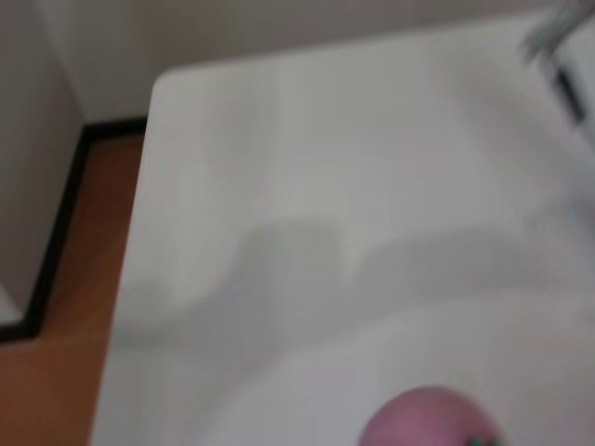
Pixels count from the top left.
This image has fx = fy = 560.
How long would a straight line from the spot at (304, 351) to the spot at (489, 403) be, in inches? 4.8 inches.
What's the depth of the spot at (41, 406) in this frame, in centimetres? 125.0 centimetres.
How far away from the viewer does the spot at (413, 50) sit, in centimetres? 63.2 centimetres.
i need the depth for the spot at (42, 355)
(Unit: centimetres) 134.5 centimetres.
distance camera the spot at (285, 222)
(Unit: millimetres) 470 millimetres.
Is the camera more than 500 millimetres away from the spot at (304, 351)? No.
